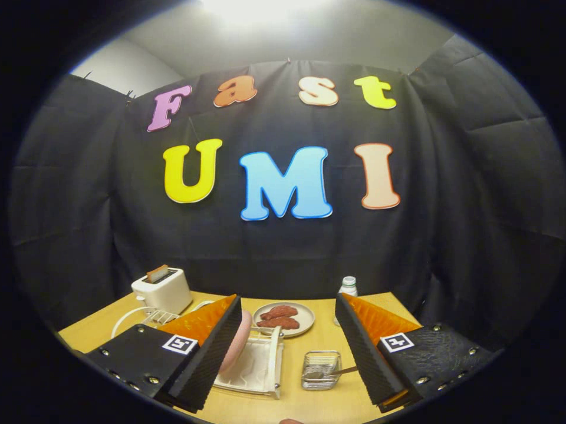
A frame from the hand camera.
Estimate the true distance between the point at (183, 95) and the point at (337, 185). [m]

0.961 metres.

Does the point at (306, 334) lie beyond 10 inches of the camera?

Yes.

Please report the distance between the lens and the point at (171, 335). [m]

0.063 metres.

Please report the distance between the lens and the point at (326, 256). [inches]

27.7 inches.

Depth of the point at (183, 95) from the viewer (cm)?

74.3 centimetres.

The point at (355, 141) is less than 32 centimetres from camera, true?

No.

